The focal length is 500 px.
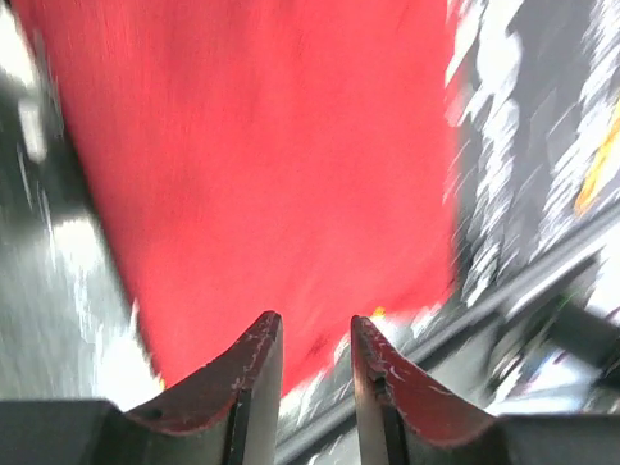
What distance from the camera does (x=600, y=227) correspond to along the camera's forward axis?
0.492 meters

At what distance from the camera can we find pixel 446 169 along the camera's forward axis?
0.277 m

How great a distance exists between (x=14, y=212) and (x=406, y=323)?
23.7 cm

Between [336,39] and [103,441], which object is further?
[336,39]

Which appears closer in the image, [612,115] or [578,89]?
[578,89]

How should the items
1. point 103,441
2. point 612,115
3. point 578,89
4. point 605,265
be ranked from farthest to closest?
point 605,265
point 612,115
point 578,89
point 103,441

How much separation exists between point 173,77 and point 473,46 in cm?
16.3

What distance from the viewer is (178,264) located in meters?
0.189

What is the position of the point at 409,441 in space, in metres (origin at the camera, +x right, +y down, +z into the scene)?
(0.012, 0.026, 0.059)

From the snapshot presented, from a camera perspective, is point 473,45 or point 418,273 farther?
point 418,273

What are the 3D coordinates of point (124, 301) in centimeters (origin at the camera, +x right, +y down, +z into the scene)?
(-6.8, 2.6, 18.4)

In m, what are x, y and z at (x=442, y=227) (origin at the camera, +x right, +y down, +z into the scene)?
(0.078, -0.003, 0.293)

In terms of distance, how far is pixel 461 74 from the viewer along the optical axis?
0.259 meters

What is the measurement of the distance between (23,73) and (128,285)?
0.251ft

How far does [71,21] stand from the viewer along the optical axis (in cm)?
14.0

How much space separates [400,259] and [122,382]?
0.155 m

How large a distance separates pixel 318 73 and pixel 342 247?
84mm

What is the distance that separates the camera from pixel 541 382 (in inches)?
21.57

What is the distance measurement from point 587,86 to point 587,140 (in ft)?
0.174

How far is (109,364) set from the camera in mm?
190

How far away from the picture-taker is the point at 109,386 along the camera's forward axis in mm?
193

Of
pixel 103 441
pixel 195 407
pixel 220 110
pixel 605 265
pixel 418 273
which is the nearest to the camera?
pixel 103 441

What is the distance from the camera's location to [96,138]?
155mm
